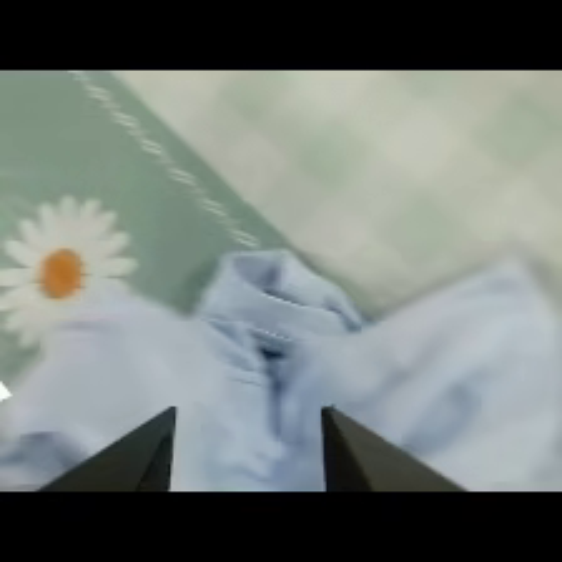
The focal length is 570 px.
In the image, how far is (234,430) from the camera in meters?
0.378

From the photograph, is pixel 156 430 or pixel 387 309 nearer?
pixel 156 430

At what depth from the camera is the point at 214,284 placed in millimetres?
390

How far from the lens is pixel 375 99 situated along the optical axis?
1.221 ft

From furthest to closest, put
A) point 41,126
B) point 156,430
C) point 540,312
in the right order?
point 41,126, point 540,312, point 156,430

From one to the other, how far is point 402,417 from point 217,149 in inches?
8.73

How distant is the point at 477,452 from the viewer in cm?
33.8

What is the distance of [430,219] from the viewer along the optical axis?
1.162ft

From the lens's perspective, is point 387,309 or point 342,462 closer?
point 342,462

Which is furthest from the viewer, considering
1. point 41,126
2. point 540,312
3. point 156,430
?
point 41,126

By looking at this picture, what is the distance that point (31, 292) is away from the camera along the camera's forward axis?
1.453 ft

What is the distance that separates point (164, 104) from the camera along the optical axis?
42.4 cm

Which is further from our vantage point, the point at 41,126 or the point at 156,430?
the point at 41,126

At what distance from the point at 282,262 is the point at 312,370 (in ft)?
0.239

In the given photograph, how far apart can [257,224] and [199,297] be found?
6.4 centimetres

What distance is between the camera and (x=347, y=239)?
1.216 ft

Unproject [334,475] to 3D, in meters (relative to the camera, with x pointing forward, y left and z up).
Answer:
(0.180, -0.028, -0.051)

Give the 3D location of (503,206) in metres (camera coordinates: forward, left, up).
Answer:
(0.342, -0.154, 0.063)

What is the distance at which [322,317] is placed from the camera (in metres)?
0.366

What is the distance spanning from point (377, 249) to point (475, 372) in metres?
0.095

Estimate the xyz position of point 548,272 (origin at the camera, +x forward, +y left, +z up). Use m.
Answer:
(0.332, -0.175, 0.024)

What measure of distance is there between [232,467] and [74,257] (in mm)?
199

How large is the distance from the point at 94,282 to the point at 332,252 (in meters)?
0.180
